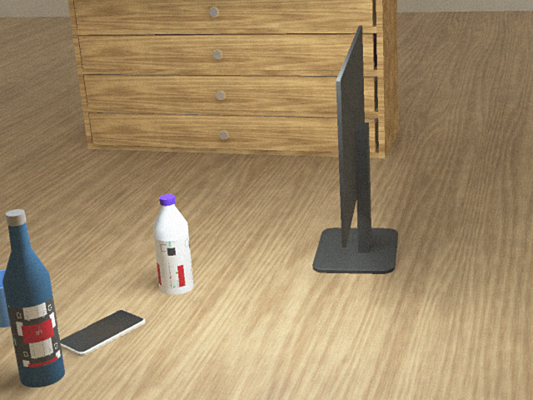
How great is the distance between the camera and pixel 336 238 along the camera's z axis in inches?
80.24

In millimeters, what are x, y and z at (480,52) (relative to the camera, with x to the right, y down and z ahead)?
(854, -588, 3710)

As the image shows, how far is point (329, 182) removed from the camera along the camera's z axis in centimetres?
240.9

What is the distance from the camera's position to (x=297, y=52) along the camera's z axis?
250.8 centimetres

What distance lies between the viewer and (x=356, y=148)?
187.9 cm

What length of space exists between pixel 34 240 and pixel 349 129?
2.737ft

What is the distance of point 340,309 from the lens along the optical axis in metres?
1.75

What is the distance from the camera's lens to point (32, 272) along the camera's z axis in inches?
58.95

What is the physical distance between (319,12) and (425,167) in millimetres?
500

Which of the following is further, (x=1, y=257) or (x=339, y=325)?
(x=1, y=257)

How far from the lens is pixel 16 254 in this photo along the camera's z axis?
149.4 centimetres

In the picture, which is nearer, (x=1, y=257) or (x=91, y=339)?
(x=91, y=339)

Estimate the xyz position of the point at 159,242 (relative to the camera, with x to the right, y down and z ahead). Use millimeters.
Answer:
(-210, 84, 1819)

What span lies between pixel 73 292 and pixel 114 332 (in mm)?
225

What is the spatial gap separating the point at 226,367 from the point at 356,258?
1.526 ft

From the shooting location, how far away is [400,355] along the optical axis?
1.58 meters

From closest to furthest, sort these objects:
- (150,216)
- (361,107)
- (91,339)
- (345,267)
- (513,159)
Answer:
(91,339) < (345,267) < (361,107) < (150,216) < (513,159)
